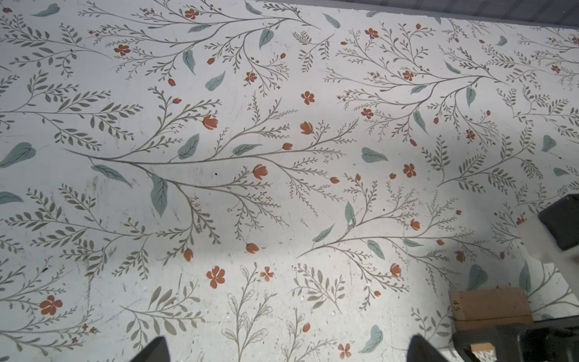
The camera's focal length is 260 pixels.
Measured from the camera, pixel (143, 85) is 29.1cm away.
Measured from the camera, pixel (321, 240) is 25.9cm away.
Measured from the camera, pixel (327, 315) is 23.3cm away.
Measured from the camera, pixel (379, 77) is 35.3cm away.
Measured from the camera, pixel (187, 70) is 30.7cm away.
